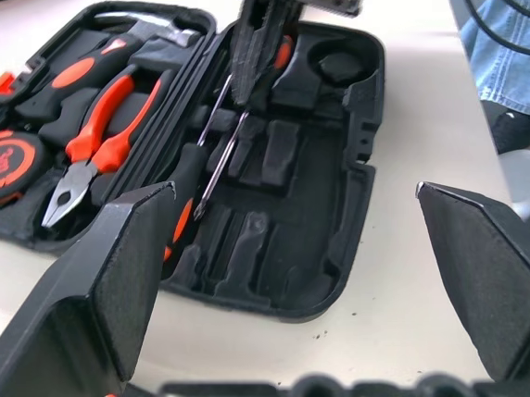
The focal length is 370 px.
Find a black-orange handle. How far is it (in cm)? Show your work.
Position in the image: (100, 64)
Opposite edges: (25, 119), (138, 39)
Size in pixels = sqrt((138 - 25)**2 + (119 - 39)**2) = 138 px
Actual size ~ 11.4 cm
Distance = focal length * actual size / size in pixels = 370 * 11.4 / 138 = 30.6 cm
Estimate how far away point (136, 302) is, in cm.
7.4
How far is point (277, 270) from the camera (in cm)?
21.8
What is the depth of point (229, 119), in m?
0.27
